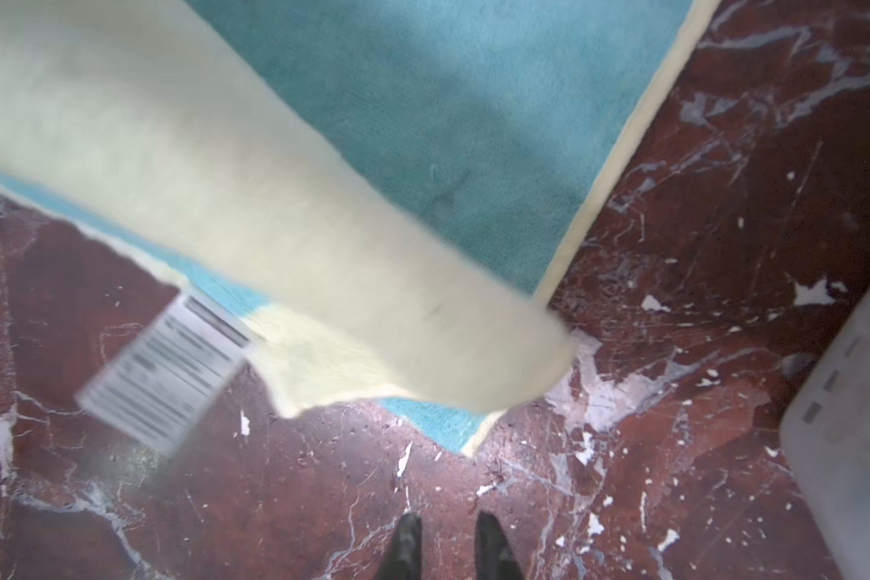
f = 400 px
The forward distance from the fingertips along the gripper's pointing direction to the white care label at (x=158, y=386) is 8.7 centimetres.
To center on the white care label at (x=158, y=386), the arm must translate left.
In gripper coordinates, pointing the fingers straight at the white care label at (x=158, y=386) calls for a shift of 12.9 centimetres left and 2.6 centimetres down.
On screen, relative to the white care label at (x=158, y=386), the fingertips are lower.
